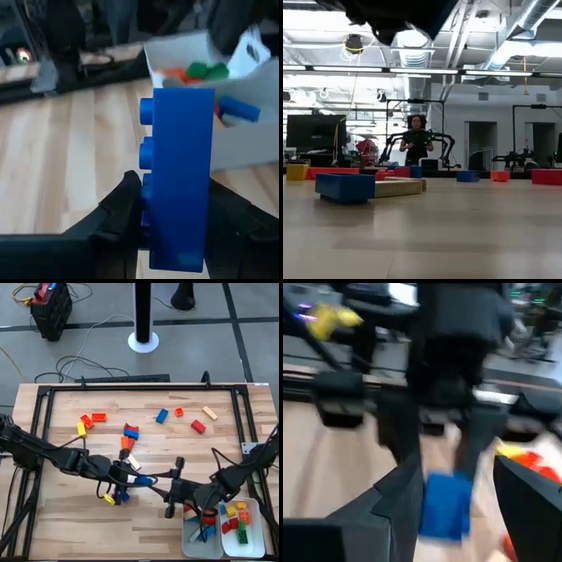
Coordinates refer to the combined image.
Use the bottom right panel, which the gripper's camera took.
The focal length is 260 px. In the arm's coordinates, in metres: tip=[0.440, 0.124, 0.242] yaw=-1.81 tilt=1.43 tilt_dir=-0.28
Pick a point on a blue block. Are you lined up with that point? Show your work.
Blue block: at (443, 505)
Spot straight below the gripper: (446, 506)
Gap right in the image ≈ -0.001 m
Gap up in the image ≈ 0.001 m
Image right, in the arm's axes = (cos(yaw), sin(yaw)) = (cos(-1.81), sin(-1.81)) = (-0.237, -0.972)
Image up, in the arm's axes = (-sin(yaw), cos(yaw)) = (0.972, -0.237)
Move = gap right · image right + gap up · image up = -0.001 · (-0.237, -0.972) + 0.001 · (0.972, -0.237) = (0.001, 0.001) m
Target = tip + move = (0.440, 0.124) + (0.001, 0.001) = (0.441, 0.125) m
Length of the move = √(0.001² + 0.001²) = 0.001 m
Lined up (within 0.02 m)? 0.001 < 0.02, so yes
